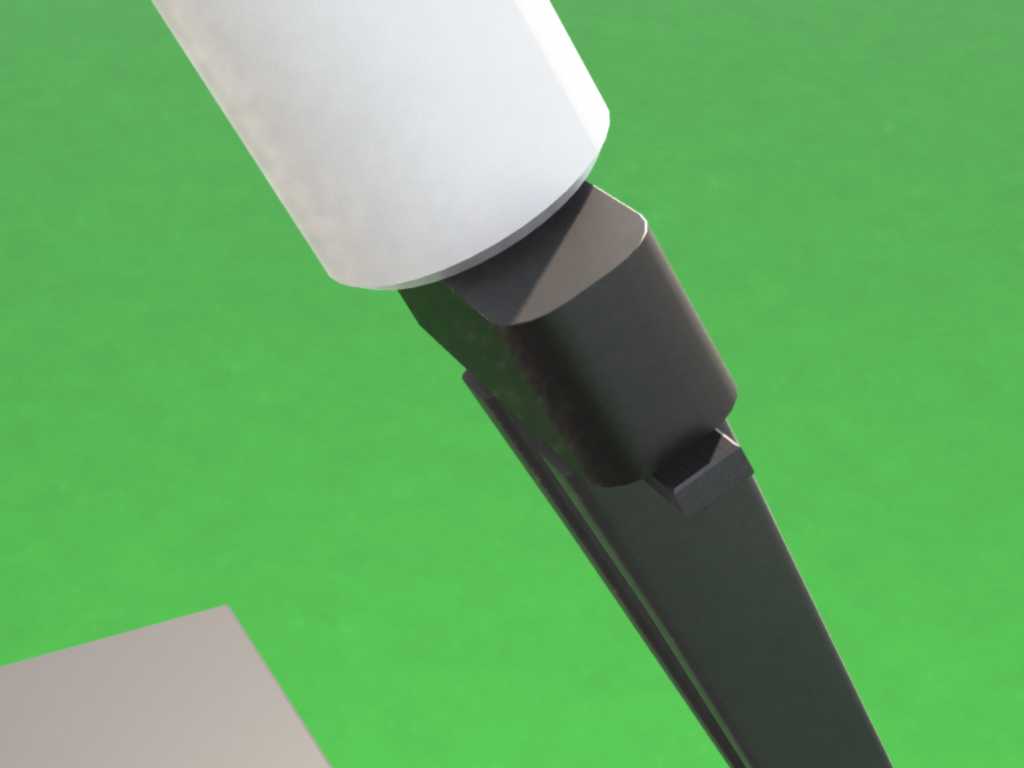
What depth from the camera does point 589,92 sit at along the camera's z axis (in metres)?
0.332

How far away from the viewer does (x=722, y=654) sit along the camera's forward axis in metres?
0.366

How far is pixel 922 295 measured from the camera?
284.1 cm

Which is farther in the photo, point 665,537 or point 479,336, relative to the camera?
point 665,537

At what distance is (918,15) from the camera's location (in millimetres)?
3695

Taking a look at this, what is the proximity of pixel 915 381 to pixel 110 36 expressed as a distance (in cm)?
156.6

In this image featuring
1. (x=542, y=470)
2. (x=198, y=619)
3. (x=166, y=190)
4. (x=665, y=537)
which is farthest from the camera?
(x=166, y=190)

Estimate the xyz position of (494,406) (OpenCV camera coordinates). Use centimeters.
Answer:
(-0.3, 0.4, 37.3)

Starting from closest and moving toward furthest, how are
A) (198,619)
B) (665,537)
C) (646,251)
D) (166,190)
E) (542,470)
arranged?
1. (646,251)
2. (665,537)
3. (542,470)
4. (198,619)
5. (166,190)

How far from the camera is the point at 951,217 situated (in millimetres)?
3039

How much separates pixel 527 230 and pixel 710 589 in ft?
0.242

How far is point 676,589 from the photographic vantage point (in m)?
0.356

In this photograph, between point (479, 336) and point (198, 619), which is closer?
point (479, 336)

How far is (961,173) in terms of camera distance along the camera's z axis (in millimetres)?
3162

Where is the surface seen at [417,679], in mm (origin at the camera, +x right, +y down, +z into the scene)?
(-94, 293, 2142)

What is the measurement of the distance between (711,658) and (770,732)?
2.3cm

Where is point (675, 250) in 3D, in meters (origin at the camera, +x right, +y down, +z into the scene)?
(0.222, -0.182, 2.937)

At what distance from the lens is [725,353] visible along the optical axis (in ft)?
8.864

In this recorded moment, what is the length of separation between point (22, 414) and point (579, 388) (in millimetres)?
2314

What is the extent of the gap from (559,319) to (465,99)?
36mm

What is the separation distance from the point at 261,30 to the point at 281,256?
2.613 m

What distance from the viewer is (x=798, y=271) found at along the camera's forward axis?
2892mm

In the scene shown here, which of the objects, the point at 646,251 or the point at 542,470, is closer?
the point at 646,251
